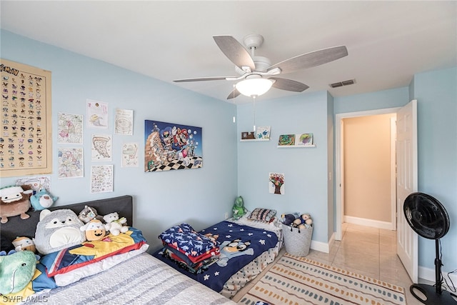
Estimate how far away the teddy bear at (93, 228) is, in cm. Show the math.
Edge pixels: (84, 236), (104, 225)
Real span ≈ 18.8 cm
Span in the image = √((104 − 84)² + (236 − 225)²) = 23 px
Focal length ≈ 210 px
Distance from the camera = focal length × real span / span in the image = 210 × 18.8 / 23 = 171.7 cm
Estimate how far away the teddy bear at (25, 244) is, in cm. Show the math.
Edge pixels: (12, 243), (35, 245)
Real span ≈ 16.5 cm
Span in the image = √((35 − 12)² + (245 − 243)²) = 23 px
Distance from the camera = focal length × real span / span in the image = 210 × 16.5 / 23 = 150.7 cm
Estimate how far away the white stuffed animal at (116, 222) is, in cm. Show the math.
Edge pixels: (111, 212), (118, 234)
Real span ≈ 21.1 cm
Span in the image = √((118 − 111)² + (234 − 212)²) = 23 px
Distance from the camera = focal length × real span / span in the image = 210 × 21.1 / 23 = 192.7 cm
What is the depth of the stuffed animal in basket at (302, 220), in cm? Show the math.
Edge pixels: (292, 223), (312, 223)
Real span ≈ 30.4 cm
Span in the image = 312 − 292 = 20 px
Distance from the camera = focal length × real span / span in the image = 210 × 30.4 / 20 = 319.2 cm
